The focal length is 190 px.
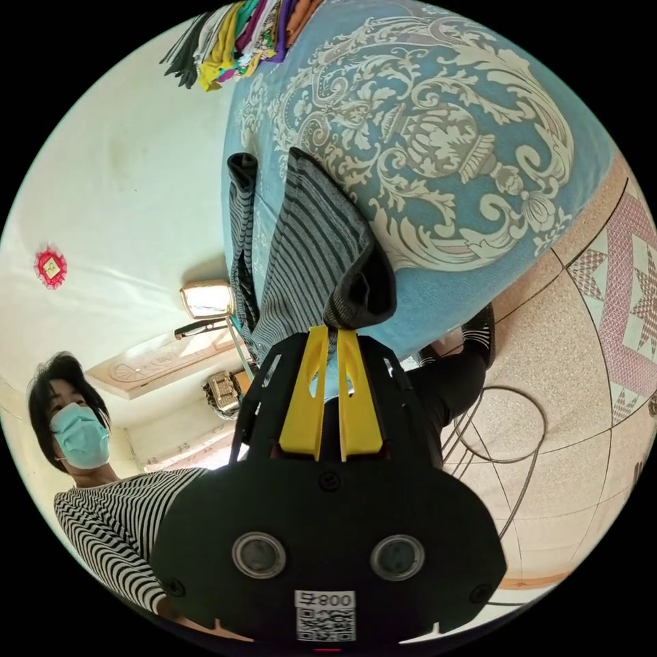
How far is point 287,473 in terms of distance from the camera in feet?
0.152

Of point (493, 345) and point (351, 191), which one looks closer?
point (351, 191)

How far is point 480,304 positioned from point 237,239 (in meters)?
0.747

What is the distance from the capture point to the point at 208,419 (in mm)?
2964

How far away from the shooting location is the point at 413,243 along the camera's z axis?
162 mm

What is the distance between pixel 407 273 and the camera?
18.2 cm

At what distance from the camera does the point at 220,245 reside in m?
1.042

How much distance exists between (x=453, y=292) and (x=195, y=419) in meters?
4.161

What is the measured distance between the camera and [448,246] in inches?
5.39

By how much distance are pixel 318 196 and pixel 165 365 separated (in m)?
2.711

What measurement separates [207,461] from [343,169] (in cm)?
413.5

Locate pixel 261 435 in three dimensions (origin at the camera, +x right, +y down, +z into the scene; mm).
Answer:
(-25, 37, 61)

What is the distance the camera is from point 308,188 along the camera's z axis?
0.756 ft

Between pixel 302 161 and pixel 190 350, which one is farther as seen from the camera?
pixel 190 350

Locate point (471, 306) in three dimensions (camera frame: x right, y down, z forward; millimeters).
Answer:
(154, -29, 176)

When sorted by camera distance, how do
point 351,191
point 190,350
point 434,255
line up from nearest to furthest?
1. point 434,255
2. point 351,191
3. point 190,350

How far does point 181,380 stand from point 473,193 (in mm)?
3154

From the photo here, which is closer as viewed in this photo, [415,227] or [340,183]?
[415,227]

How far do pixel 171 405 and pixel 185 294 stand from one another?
2.804 metres

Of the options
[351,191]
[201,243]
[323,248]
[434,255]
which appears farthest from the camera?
[201,243]

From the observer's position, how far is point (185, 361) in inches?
83.24

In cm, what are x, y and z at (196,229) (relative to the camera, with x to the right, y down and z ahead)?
(-77.9, -59.9, 84.9)

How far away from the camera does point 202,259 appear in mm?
1048
